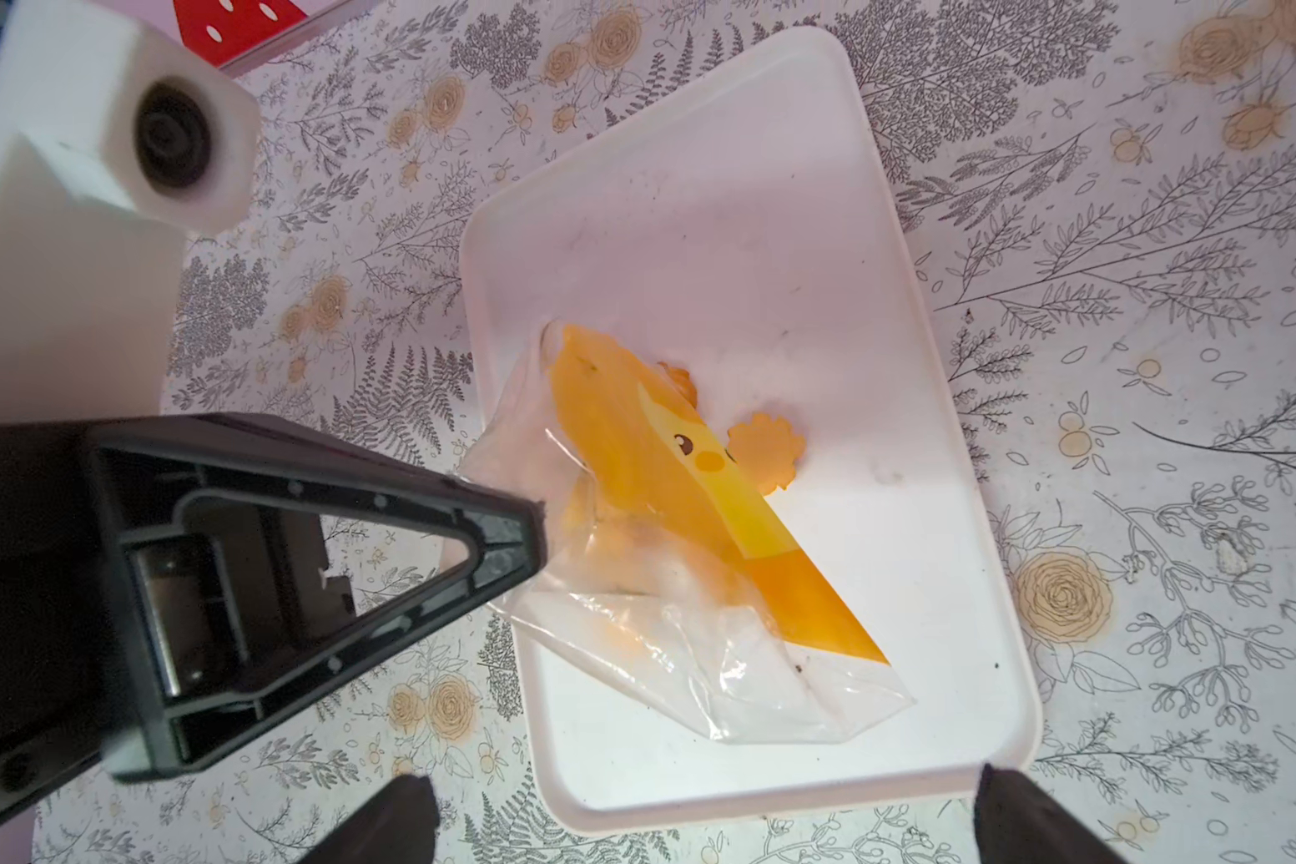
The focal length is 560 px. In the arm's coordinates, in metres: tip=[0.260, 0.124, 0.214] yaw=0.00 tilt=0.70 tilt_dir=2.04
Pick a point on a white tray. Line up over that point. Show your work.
White tray: pixel (778, 216)
Where the gripper would land: (849, 661)
Offset right in the image: about -0.032 m
Offset up in the image: about 0.230 m
Image right, in the arm's axes = (cos(yaw), sin(yaw)) = (cos(0.00), sin(0.00)) = (1.000, 0.000)
Image up, in the arm's axes = (-sin(yaw), cos(yaw)) = (0.000, 1.000)
Move = offset right * image right + offset up * image up = -0.032 * (1.000, 0.000) + 0.230 * (0.000, 1.000) = (-0.032, 0.230) m
Target = tip + move = (0.260, 0.124) + (-0.032, 0.230) = (0.228, 0.354) m
Distance to move = sqrt((-0.032)^2 + 0.230^2) = 0.232 m
Lined up already (within 0.02 m)? 0.232 >= 0.02, so no
